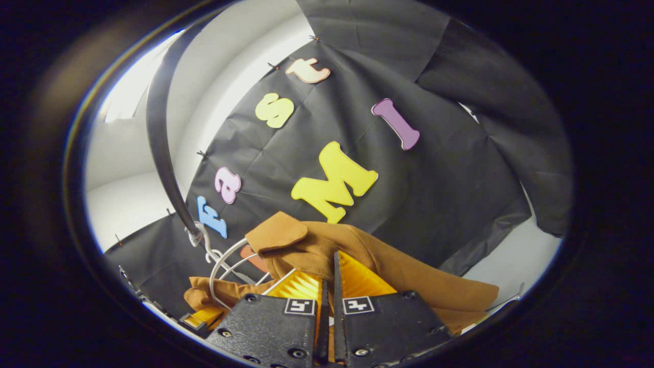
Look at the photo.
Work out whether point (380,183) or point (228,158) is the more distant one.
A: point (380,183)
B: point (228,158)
B

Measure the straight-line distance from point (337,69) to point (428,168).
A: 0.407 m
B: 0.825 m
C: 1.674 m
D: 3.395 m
B

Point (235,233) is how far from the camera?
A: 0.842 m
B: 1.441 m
A

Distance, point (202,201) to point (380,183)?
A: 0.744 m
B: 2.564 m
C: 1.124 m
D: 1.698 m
C

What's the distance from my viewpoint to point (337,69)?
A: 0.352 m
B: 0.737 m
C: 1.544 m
B

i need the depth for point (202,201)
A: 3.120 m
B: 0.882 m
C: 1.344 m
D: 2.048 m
B

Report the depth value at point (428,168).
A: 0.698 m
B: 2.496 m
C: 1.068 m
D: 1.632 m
A

